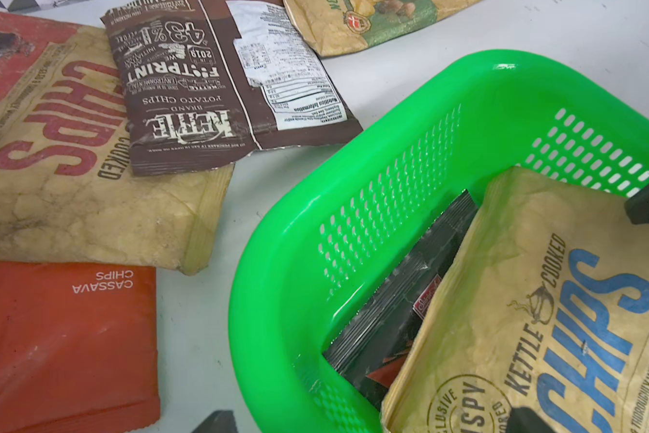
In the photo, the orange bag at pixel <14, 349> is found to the left of the gripper.
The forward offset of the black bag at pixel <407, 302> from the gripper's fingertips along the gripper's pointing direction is 118 millimeters.
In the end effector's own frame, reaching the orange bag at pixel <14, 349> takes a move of 179 millimeters to the left, 42 millimeters down and 64 millimeters forward.
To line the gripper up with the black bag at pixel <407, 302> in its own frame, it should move 38 millimeters to the right and 57 millimeters down.
